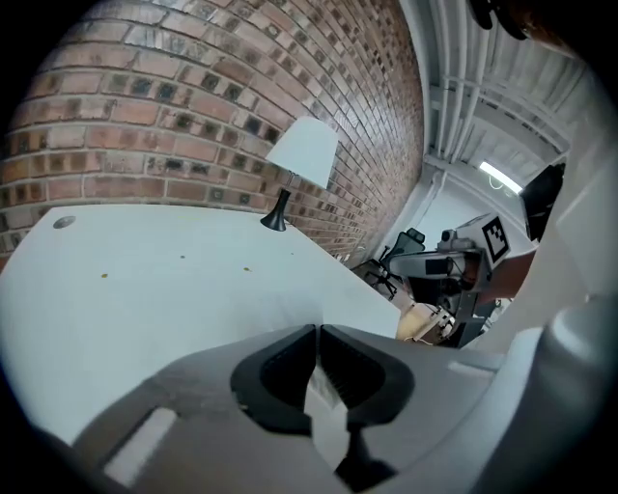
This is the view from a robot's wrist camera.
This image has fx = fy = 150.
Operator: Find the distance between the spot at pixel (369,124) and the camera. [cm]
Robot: That's 67.0 centimeters.
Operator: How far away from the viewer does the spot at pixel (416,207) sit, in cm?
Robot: That's 268.8 centimeters.
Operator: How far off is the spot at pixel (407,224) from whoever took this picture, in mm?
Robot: Roughly 2822 millimeters from the viewpoint.
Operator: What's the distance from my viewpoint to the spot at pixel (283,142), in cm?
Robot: About 35.0 centimeters.
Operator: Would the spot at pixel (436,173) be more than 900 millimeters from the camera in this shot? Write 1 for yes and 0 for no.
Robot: 1
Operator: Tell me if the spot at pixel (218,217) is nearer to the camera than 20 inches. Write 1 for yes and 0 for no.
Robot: 1
